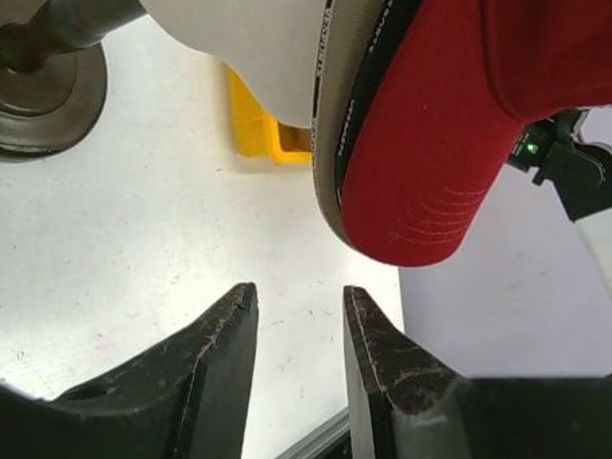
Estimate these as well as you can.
[request] How far off is the spot at x=599, y=339 from the spot at x=271, y=238? Use centimeters.
[reply] Roughly 53.8 cm
[request] Which one is farther, camera-wise: the spot at x=241, y=221 or the spot at x=611, y=249?
[reply] The spot at x=241, y=221
[request] Can you tell how far the spot at x=244, y=255 is from the camera? Use centimeters.
[reply] Roughly 59.8 cm
